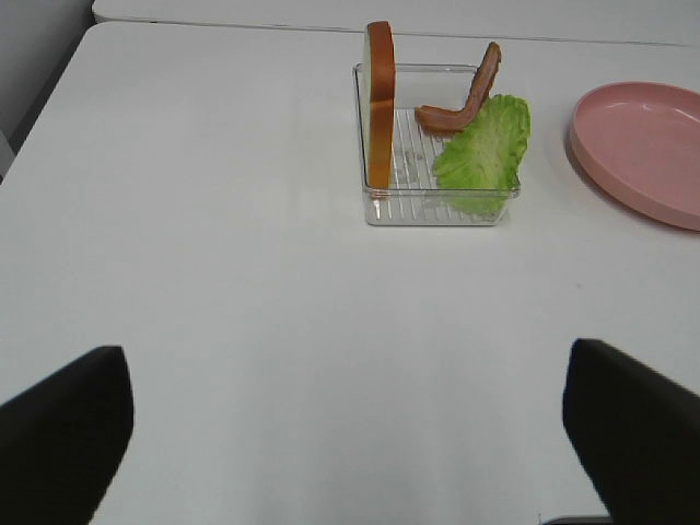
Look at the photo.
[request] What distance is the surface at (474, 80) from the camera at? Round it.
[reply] About 56 cm from the camera.
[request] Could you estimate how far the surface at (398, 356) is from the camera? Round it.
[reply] Its depth is about 40 cm.
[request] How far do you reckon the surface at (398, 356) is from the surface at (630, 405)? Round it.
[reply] Approximately 31 cm.
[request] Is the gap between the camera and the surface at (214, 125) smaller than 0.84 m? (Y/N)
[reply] Y
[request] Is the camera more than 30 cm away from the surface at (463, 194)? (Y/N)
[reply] Y
